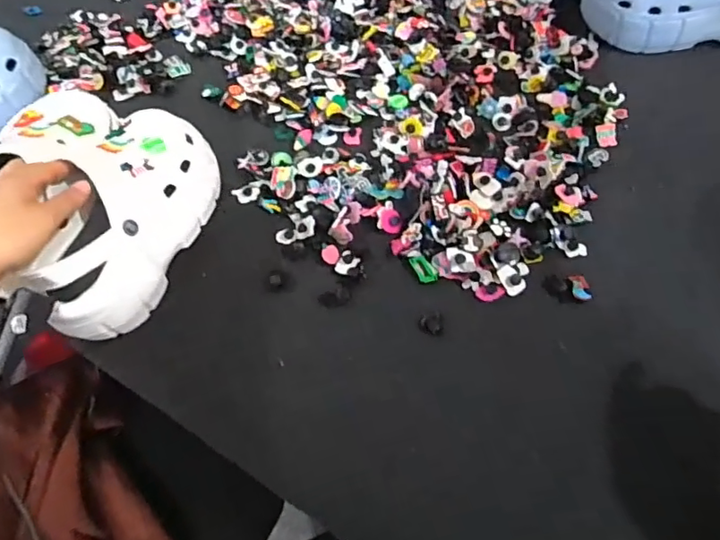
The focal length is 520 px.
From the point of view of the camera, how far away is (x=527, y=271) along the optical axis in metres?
0.522

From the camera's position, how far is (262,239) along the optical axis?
0.582 meters

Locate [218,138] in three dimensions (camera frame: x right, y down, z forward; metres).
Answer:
(-0.179, -0.167, 0.665)

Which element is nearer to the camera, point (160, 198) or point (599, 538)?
point (599, 538)

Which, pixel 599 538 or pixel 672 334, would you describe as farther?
pixel 672 334

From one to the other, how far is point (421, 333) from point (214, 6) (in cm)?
59.5

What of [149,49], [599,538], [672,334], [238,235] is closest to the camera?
[599,538]

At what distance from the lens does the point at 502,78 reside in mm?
651

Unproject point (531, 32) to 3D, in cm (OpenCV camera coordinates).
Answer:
(22.4, -31.0, 65.6)

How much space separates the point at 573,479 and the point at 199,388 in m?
0.350

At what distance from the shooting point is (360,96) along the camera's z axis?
2.204 ft

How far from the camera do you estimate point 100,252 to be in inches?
18.57

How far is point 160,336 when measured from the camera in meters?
0.537

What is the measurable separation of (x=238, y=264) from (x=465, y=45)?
0.407 meters

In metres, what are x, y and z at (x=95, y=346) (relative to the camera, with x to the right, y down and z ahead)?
(-0.259, 0.074, 0.531)

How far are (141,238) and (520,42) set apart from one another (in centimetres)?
52.2

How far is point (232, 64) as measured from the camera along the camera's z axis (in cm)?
72.2

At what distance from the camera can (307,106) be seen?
665 millimetres

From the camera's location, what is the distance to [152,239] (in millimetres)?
501

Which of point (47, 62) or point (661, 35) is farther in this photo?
point (47, 62)

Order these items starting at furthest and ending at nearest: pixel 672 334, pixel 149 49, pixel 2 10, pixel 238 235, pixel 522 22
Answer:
pixel 2 10
pixel 149 49
pixel 522 22
pixel 238 235
pixel 672 334

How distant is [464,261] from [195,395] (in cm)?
29.2

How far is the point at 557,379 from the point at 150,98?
0.623 m
